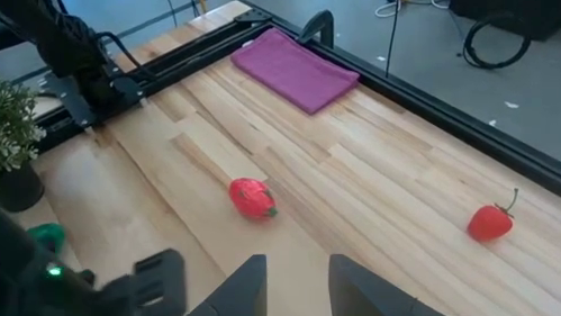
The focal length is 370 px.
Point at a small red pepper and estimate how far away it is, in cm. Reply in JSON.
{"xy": [491, 223], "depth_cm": 42.1}
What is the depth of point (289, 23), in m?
0.750
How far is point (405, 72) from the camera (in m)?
2.015
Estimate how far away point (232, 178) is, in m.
0.535
